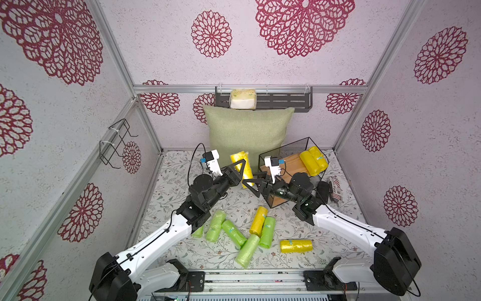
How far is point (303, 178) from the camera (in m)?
0.582
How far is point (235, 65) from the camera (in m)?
0.874
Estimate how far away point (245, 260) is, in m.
0.777
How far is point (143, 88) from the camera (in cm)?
94.4
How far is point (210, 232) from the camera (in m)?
0.854
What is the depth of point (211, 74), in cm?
90.5
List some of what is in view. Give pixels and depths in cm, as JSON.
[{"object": "yellow roll upright", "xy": [260, 213], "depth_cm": 90.9}, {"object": "yellow roll", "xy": [289, 246], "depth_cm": 80.8}, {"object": "green roll front", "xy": [245, 254], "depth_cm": 79.6}, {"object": "green roll", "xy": [268, 227], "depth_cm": 86.4}, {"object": "white yellow sponge pack", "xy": [240, 99], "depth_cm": 92.1}, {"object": "green roll middle diagonal", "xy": [231, 231], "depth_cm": 84.2}]
